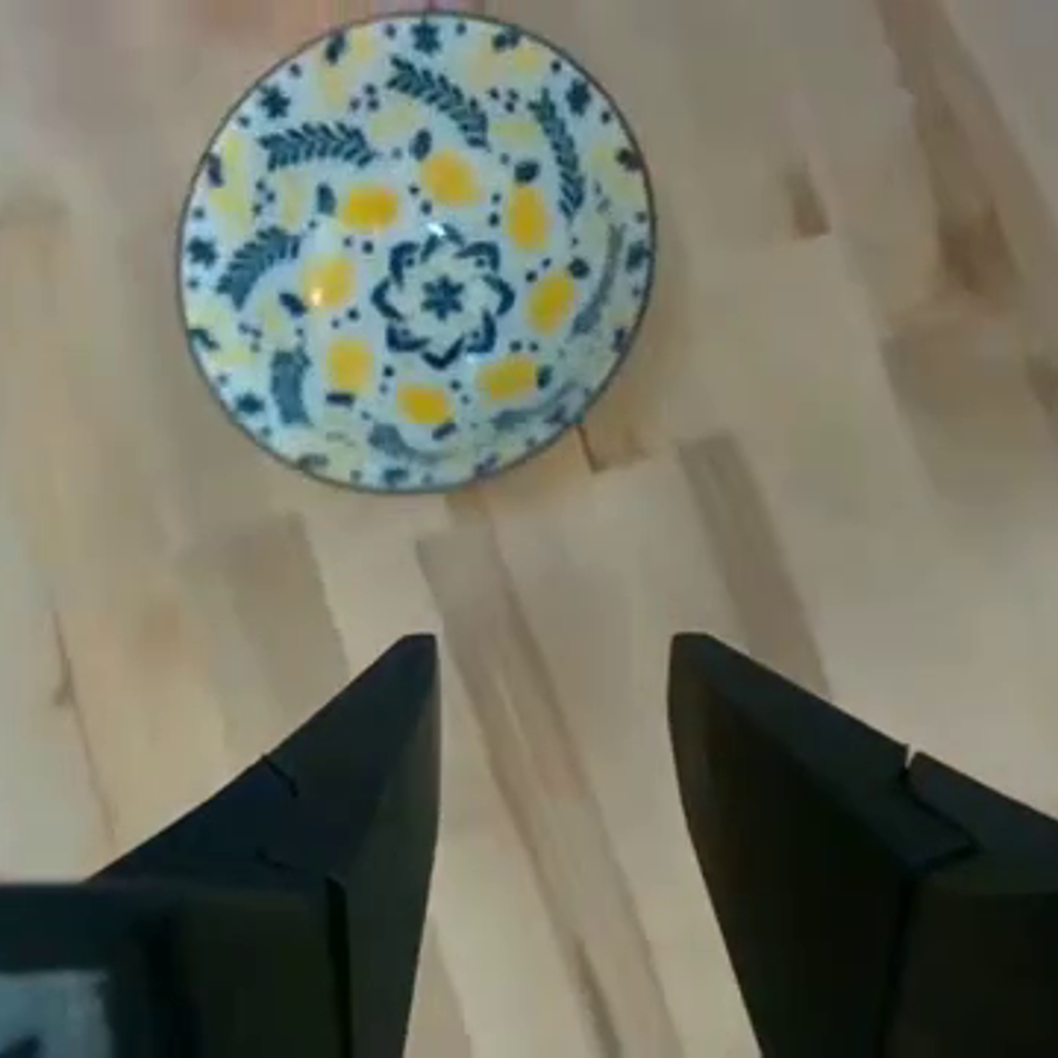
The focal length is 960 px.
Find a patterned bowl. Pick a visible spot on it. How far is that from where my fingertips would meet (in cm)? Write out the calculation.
Where the fingertips would meet: at (579, 687), depth ≈ 10.9 cm
Patterned bowl: at (418, 251), depth ≈ 28.0 cm
Ahead = object depth − fingertip depth = 28.0 − 10.9 = 17.1 cm
Right of the fingertips ≈ -3.0 cm
Down from the fingertips ≈ -9.9 cm
Distance = √(ahead² + right² + down²) = √(17.1² + (-3.0)² + (-9.9)²) = 20.0 cm
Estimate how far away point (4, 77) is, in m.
0.314
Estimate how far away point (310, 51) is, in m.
0.241
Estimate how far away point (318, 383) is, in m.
0.269
